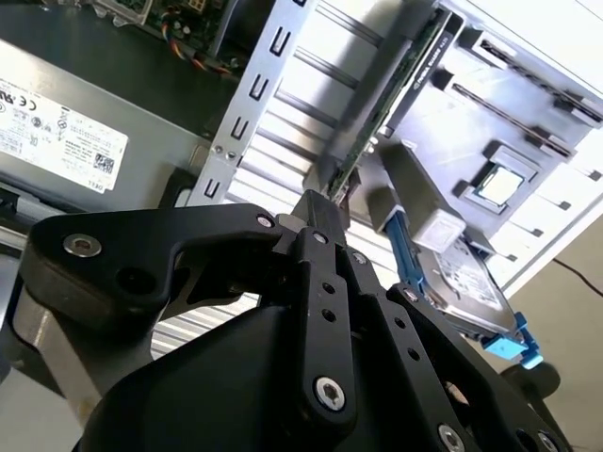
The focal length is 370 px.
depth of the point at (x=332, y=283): 9.4 centimeters
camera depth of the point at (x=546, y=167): 36.7 centimeters
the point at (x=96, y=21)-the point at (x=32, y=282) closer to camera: The point at (x=32, y=282)
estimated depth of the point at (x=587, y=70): 32.7 centimeters
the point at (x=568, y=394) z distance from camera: 189.3 centimeters
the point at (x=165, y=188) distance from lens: 20.4 centimeters
